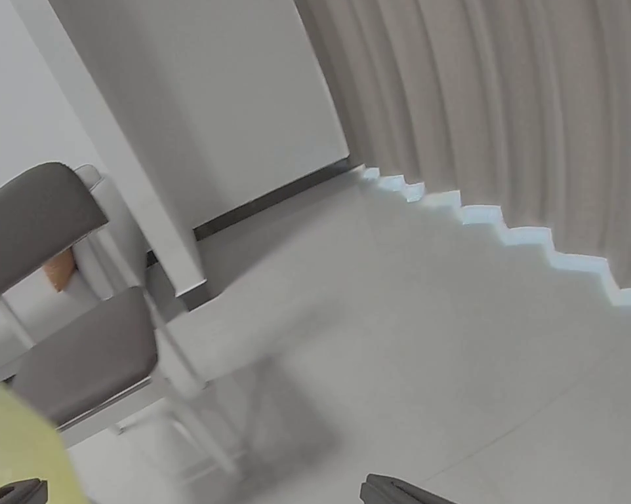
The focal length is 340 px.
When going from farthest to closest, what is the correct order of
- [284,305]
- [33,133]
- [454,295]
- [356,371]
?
1. [33,133]
2. [284,305]
3. [454,295]
4. [356,371]

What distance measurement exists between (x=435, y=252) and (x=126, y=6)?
1869 millimetres

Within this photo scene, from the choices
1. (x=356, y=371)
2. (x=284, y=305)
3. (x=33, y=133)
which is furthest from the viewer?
(x=33, y=133)

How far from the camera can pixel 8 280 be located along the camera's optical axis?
1.903 ft

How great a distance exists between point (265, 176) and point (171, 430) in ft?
5.133

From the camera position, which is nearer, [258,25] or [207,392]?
[207,392]

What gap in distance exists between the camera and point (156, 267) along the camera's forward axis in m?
1.920

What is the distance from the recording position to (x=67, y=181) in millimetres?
625

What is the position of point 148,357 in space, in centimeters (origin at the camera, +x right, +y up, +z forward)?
(-26.2, -16.6, 48.0)

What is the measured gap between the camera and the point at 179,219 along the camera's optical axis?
1540 mm

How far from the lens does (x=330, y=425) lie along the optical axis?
77.9 cm

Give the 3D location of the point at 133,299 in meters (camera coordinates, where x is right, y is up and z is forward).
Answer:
(-0.399, -0.099, 0.677)

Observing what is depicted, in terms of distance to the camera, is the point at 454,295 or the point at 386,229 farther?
the point at 386,229

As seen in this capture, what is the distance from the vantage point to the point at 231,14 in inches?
66.17

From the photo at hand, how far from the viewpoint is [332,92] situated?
2.001 metres

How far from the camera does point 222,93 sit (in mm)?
1799

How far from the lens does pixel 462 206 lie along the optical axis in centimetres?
144.7

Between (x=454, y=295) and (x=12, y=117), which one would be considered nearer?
(x=454, y=295)

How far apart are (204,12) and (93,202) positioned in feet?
4.983

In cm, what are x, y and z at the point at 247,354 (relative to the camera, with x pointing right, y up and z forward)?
(-21.4, -33.3, 107.2)

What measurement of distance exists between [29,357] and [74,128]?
1.453 metres

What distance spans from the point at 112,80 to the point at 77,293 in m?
1.181

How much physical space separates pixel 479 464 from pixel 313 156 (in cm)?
184.8
